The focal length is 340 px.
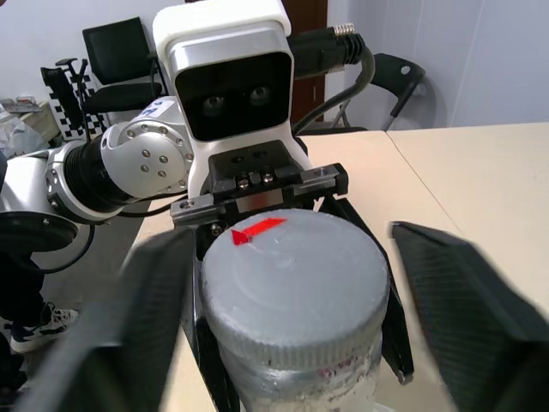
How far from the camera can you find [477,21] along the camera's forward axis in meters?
0.910

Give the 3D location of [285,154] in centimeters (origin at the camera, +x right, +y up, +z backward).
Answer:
(0.7, 2.1, -14.4)

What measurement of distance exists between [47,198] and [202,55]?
201mm

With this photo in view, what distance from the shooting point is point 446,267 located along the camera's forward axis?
0.075m

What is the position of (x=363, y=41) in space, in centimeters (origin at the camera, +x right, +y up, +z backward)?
(3.8, 6.4, -13.2)

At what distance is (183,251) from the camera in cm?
9.2

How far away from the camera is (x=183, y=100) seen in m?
0.116

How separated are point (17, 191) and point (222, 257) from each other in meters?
0.232

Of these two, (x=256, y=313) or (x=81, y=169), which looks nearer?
(x=256, y=313)

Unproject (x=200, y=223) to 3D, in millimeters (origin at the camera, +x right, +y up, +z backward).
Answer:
(-26, -7, -132)

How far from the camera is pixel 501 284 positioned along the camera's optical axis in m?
0.065

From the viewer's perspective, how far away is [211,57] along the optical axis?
10.5cm

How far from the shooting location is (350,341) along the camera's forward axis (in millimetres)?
67

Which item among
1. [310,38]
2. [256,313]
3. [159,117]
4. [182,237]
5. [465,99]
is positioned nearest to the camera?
[256,313]

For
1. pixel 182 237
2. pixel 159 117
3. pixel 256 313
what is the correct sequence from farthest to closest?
pixel 159 117, pixel 182 237, pixel 256 313

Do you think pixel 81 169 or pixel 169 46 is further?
pixel 81 169

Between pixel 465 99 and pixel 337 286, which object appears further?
pixel 465 99

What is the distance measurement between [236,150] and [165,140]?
84 millimetres

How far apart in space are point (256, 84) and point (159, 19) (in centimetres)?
3.9

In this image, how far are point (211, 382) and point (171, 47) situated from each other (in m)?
0.101

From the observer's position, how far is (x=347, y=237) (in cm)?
8.6

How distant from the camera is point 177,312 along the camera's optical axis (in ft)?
0.280

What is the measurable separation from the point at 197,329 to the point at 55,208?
0.692ft
